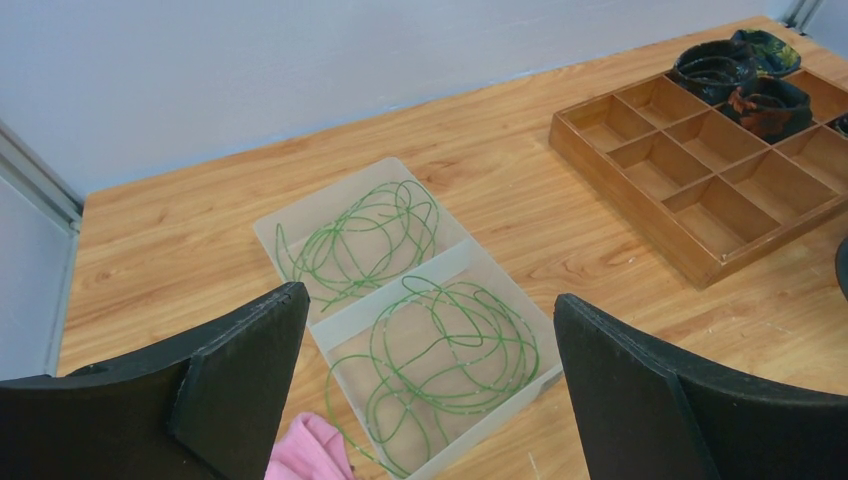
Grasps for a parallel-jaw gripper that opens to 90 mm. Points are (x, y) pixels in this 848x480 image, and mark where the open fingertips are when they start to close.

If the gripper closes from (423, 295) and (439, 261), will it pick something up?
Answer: No

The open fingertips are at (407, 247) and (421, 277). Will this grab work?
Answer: No

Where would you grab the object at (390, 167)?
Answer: [[379, 282], [407, 319]]

